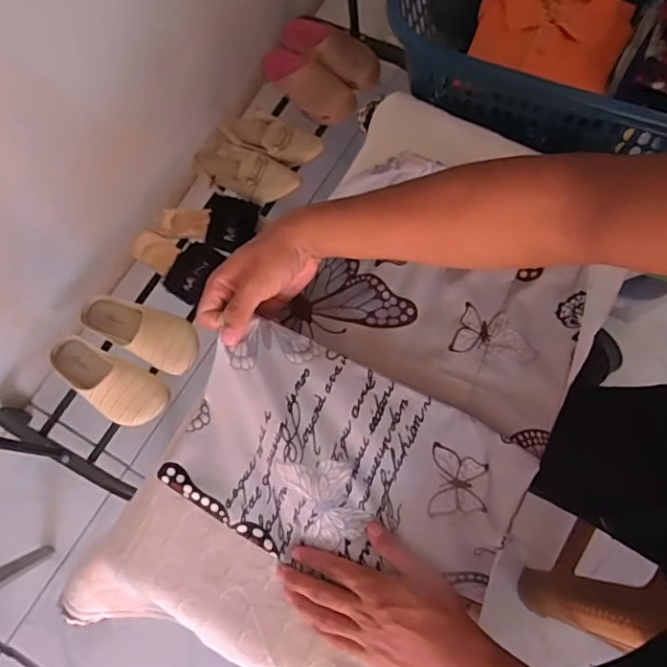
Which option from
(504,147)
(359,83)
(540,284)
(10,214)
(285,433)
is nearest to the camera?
(285,433)

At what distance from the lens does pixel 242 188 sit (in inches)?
44.53

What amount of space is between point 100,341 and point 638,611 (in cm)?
95.1

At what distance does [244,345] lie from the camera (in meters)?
0.514

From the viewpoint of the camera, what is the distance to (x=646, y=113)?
55.7cm

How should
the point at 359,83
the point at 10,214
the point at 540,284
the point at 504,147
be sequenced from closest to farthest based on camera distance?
1. the point at 540,284
2. the point at 504,147
3. the point at 10,214
4. the point at 359,83

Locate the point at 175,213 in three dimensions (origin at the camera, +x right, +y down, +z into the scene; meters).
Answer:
(-0.317, -0.240, 1.159)

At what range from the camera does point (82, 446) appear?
3.804 ft

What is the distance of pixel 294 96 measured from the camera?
118.4 centimetres

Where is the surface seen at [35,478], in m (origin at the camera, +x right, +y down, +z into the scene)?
(-0.601, 0.298, 1.152)

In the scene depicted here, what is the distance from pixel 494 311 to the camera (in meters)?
0.569

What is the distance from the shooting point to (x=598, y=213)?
0.384 metres

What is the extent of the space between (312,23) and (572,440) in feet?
3.537

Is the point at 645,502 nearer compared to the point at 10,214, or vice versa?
the point at 645,502

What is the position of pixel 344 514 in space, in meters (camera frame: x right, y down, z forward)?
(0.011, 0.167, 0.503)

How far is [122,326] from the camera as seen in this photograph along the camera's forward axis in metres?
1.088

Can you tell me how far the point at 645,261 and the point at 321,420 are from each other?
298mm

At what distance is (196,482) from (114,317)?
653 mm

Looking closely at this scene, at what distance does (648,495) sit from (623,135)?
40.0 cm

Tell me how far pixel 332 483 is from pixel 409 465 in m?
0.073

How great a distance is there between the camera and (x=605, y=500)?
21.37 inches

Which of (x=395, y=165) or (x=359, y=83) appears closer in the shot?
(x=395, y=165)

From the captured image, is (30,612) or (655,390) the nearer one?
(655,390)
